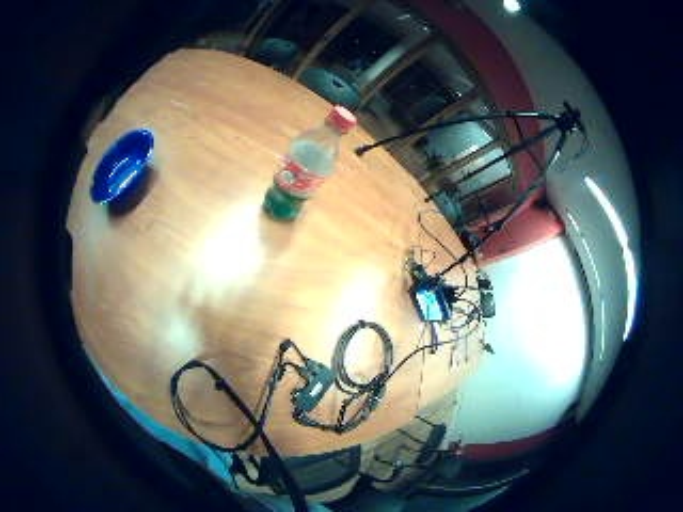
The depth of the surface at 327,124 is 158 mm.
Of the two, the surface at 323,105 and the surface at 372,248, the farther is the surface at 323,105.
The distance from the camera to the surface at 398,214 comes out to 575 mm.
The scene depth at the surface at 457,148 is 2473 mm.
